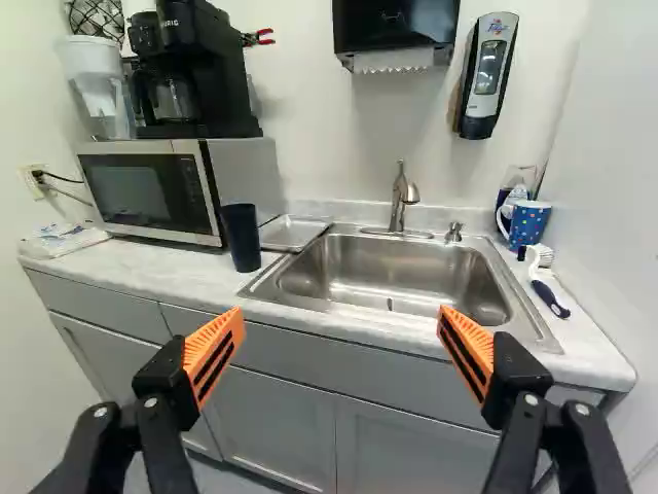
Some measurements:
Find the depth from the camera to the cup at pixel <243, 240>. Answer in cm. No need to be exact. Roughly 61 cm.
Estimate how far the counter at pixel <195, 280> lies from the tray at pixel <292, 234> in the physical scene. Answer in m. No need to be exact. They're about 0.34 m apart.
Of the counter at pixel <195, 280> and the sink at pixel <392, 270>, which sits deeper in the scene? Looks like the sink.
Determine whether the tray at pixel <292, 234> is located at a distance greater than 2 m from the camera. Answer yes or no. no
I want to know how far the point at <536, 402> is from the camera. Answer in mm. It's about 102 mm away.
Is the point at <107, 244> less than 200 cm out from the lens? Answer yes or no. yes
